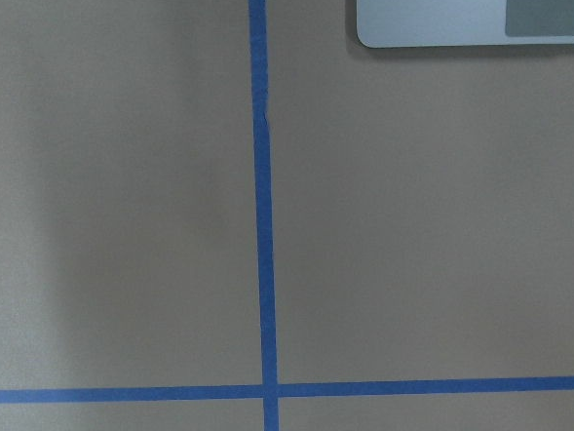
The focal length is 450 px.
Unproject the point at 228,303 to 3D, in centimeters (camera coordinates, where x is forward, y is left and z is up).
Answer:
(29.8, 3.8, -5.8)

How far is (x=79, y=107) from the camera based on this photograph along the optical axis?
0.911 feet

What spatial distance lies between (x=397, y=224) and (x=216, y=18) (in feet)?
0.548

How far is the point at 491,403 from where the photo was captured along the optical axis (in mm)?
308

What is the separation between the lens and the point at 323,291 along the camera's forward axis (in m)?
0.296

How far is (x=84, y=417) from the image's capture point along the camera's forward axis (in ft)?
1.031

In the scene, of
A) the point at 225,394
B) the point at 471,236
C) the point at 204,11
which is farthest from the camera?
the point at 225,394

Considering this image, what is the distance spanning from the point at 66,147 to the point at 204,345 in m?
0.154

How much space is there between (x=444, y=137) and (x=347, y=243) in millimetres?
89

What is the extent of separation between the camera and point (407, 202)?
0.935ft

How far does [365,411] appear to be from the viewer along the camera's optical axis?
0.310 meters

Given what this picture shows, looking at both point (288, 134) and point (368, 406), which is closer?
point (288, 134)

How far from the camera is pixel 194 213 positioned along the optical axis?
11.34 inches

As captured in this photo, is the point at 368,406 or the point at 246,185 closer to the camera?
the point at 246,185

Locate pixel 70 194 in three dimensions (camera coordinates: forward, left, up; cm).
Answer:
(28.7, 13.7, 1.3)

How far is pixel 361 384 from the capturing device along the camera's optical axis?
30.6 centimetres

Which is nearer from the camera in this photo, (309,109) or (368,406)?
(309,109)

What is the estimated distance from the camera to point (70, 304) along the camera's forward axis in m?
0.300

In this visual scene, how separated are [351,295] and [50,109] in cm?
22.2

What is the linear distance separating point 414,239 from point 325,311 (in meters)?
0.075

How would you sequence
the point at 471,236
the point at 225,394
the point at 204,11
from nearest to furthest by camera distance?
the point at 204,11 < the point at 471,236 < the point at 225,394

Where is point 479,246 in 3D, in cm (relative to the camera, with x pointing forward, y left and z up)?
(28.9, -12.4, -2.0)

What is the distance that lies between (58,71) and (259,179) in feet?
0.450
